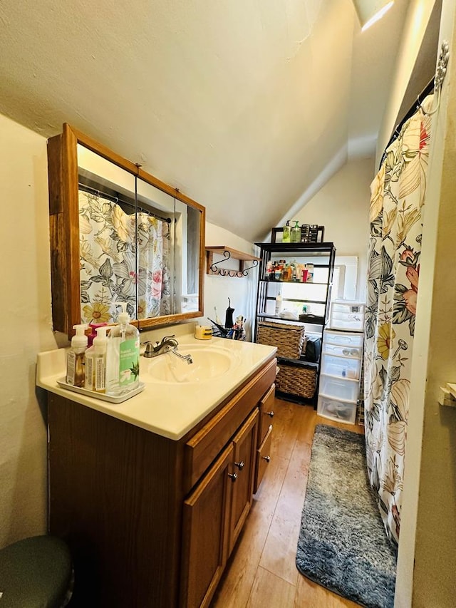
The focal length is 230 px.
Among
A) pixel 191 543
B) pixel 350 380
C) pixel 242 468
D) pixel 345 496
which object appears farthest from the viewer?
pixel 350 380

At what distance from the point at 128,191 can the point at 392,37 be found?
63.1 inches

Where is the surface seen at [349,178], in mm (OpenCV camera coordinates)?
(1310, -1353, 2516)

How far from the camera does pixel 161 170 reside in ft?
3.77

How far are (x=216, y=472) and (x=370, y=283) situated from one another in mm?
1394

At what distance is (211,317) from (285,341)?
0.89 meters

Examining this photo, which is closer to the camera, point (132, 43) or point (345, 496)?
point (132, 43)

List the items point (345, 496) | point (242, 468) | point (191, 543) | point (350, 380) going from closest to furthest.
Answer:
point (191, 543) < point (242, 468) < point (345, 496) < point (350, 380)

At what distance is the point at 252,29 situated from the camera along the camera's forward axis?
884mm

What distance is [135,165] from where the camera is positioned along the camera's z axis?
3.34 feet

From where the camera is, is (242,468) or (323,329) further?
(323,329)

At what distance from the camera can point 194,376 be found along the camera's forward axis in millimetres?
1156

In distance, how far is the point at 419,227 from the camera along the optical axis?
0.90m

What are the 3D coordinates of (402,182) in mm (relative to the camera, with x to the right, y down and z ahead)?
(757, -528, 1010)

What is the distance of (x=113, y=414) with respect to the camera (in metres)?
0.62

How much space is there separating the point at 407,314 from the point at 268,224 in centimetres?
181

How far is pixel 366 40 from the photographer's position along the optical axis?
4.11 feet

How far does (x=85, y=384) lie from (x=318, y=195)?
2.83 m

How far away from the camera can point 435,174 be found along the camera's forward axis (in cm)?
66

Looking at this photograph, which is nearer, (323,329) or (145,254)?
(145,254)

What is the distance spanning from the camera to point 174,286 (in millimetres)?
1336

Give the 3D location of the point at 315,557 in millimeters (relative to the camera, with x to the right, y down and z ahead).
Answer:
(392, 1128, 1040)

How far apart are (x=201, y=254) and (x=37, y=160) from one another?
0.90m
